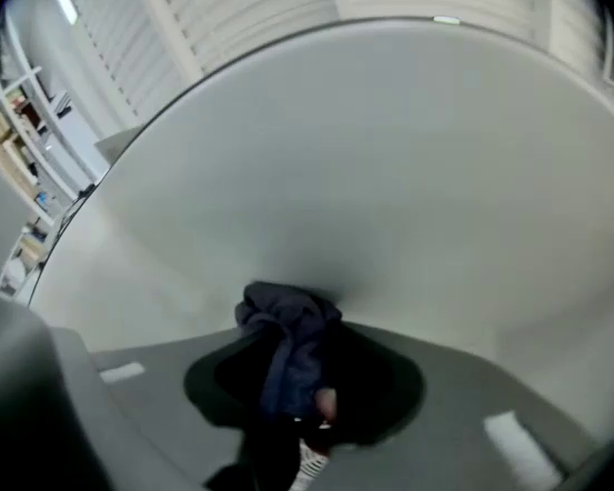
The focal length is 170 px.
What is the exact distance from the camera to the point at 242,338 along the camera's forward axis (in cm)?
7.3

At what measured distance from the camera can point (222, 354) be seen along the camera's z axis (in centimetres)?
5.7

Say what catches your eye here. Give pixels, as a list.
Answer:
- dark cloth [284,329]

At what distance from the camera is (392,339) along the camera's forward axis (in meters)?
0.07

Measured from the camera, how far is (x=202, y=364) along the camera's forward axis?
1.90 inches
